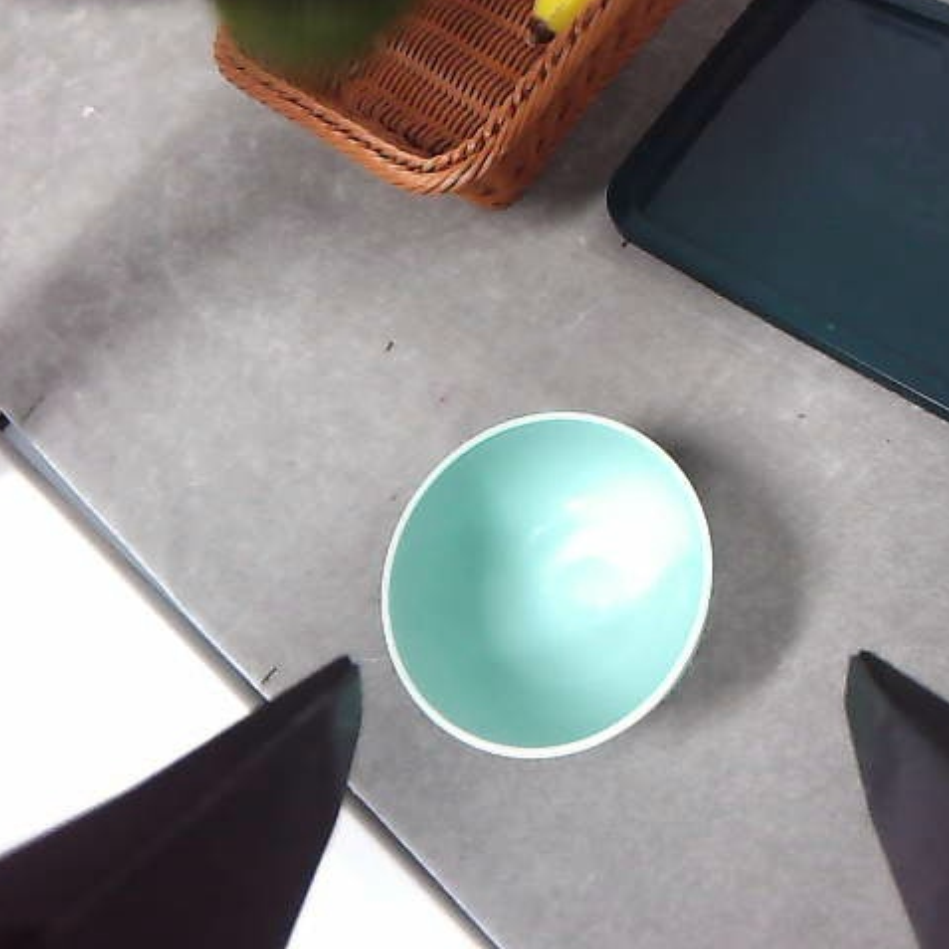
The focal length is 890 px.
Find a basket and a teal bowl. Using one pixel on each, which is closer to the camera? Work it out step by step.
Basket: at (450, 96), depth ≈ 46.0 cm
Teal bowl: at (550, 579), depth ≈ 36.2 cm
Depths: 36.2 < 46.0
Closer to the camera: teal bowl
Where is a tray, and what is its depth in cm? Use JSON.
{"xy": [946, 215], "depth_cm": 36.9}
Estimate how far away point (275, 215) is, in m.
0.481
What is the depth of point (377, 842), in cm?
34.8
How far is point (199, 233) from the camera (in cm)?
49.2
